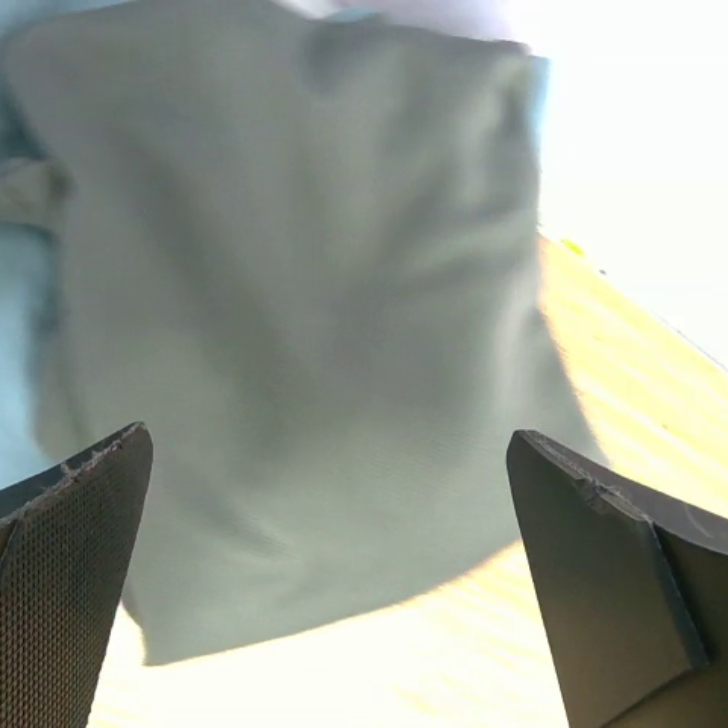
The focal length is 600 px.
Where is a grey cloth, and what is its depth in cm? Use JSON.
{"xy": [294, 213], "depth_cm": 18.3}
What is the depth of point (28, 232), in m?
0.178
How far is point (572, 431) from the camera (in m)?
0.227
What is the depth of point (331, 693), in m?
0.325
